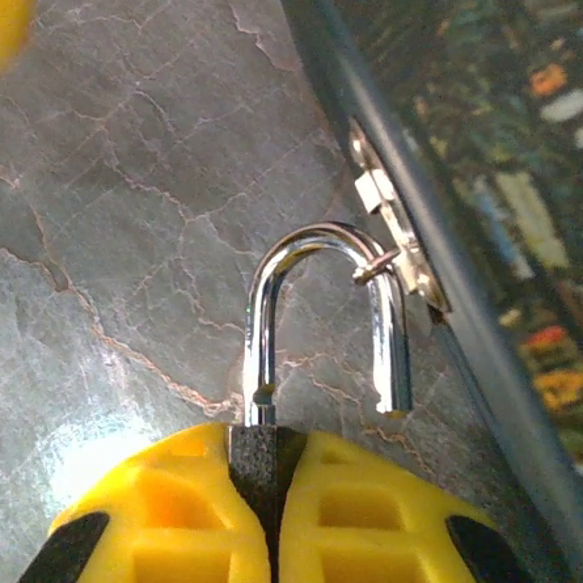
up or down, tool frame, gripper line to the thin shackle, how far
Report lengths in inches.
Around 1.7 inches up, I think.
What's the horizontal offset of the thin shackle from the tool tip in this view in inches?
My estimate is 0.3 inches right.
